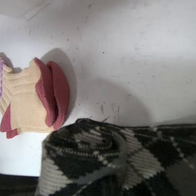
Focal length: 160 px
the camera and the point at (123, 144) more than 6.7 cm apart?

yes

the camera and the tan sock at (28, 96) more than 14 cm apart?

yes

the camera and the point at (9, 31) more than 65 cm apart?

no

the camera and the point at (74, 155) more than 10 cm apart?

no

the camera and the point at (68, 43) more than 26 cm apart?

no

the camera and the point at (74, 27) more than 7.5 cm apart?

yes

